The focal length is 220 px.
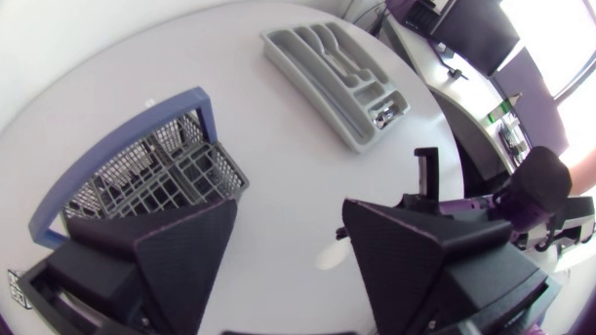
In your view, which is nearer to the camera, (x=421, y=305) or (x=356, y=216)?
(x=421, y=305)

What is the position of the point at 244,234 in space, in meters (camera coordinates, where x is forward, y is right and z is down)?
(0.330, -0.083, 0.106)

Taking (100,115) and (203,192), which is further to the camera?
(100,115)

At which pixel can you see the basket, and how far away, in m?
[133, 175], 0.203 m

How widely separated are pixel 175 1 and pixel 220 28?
173 mm

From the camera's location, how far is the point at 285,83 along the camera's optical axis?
475 millimetres

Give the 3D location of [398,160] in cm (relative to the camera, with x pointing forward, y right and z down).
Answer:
(50.1, 24.5, -1.4)

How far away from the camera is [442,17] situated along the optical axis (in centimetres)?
70.0

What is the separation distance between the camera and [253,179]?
369 millimetres

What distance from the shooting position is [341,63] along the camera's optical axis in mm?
564

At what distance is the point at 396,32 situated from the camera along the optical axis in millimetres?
917

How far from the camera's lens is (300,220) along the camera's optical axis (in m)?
0.369

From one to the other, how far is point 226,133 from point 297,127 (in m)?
0.140

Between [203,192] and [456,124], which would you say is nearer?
[203,192]

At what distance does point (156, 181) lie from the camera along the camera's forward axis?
0.204 meters

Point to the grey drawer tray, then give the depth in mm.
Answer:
(342, 69), 558 mm

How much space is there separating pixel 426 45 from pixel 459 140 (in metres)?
1.258

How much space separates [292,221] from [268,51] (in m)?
0.383

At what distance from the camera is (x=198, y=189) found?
0.220 metres
